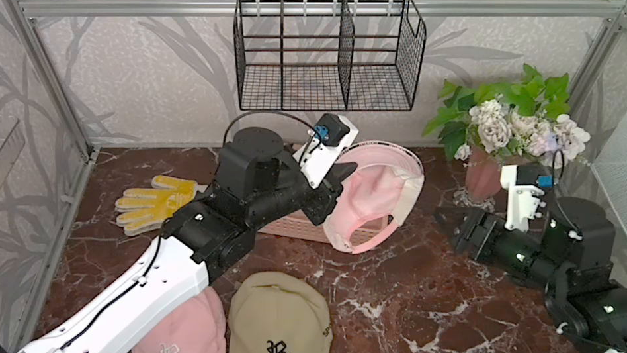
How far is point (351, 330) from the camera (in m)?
0.93
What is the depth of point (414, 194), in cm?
81.0
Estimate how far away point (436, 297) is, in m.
0.97
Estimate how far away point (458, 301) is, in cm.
96.8
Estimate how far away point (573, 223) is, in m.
0.53
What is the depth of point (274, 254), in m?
1.03
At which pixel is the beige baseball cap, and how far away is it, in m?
(279, 328), 0.830 m
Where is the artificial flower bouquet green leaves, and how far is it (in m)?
(529, 115), 0.870 m
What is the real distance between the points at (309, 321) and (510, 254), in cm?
37.8
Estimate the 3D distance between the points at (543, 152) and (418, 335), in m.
0.41
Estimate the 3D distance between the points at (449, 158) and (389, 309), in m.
0.31
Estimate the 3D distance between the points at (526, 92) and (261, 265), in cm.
60.8
